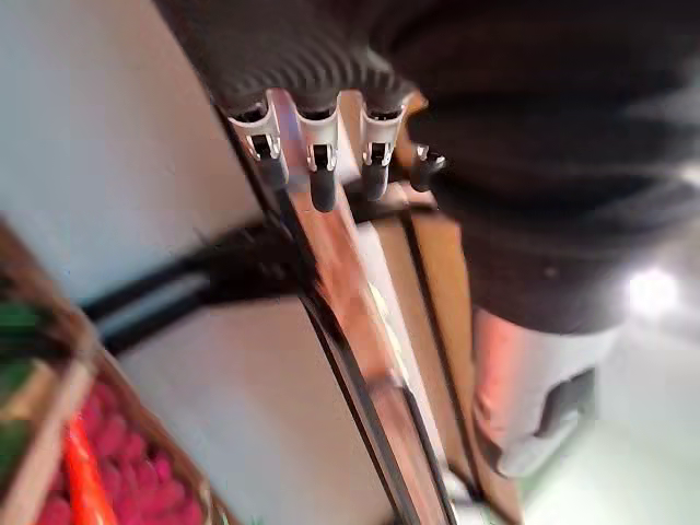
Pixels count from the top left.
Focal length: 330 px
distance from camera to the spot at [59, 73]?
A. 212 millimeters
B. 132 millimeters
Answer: A.
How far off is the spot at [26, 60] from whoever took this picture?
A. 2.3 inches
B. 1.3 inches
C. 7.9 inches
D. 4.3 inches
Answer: C.
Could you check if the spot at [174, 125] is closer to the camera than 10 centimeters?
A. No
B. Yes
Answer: A.
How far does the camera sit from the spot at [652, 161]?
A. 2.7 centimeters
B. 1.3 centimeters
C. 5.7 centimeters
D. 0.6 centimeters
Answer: C.
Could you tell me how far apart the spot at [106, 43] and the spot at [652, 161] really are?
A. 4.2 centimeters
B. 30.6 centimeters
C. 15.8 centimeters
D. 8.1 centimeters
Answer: B.
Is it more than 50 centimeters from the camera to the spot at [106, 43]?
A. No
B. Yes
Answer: A.
